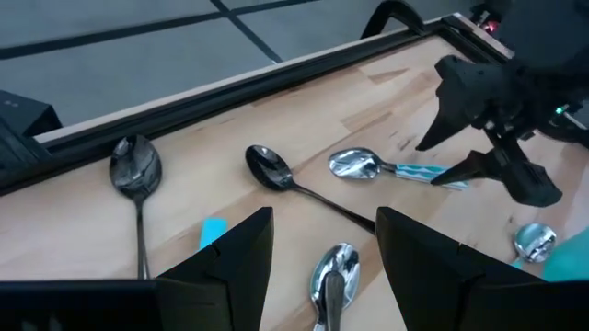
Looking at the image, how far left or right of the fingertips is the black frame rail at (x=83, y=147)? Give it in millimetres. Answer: 182 millimetres left
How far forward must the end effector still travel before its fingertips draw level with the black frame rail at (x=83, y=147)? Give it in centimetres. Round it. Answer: 13 centimetres
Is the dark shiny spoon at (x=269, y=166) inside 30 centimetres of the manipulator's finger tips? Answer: Yes
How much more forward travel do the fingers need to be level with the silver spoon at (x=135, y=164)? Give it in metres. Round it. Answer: 0.13 metres
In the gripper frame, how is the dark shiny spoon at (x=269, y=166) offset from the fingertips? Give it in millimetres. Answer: 37 millimetres left; 38 millimetres down; 165 millimetres forward
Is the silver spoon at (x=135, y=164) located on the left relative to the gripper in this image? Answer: Yes
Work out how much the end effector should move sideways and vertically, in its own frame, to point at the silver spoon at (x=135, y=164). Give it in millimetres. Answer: 140 millimetres left; 22 millimetres down
